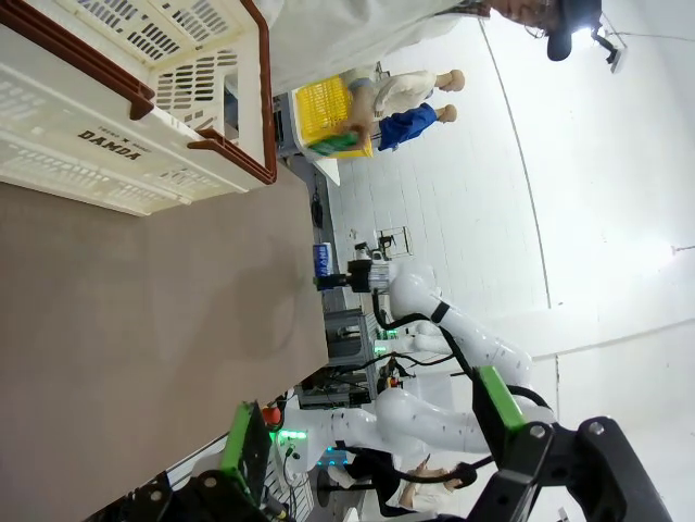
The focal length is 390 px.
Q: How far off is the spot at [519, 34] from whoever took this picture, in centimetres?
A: ~431.6 cm
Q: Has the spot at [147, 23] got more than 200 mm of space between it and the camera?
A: Yes
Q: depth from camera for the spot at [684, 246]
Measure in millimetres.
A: ~3690 mm
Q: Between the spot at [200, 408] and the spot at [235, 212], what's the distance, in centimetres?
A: ~37.9 cm
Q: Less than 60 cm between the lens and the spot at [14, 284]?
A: Yes
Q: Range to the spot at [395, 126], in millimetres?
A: ~3602 mm
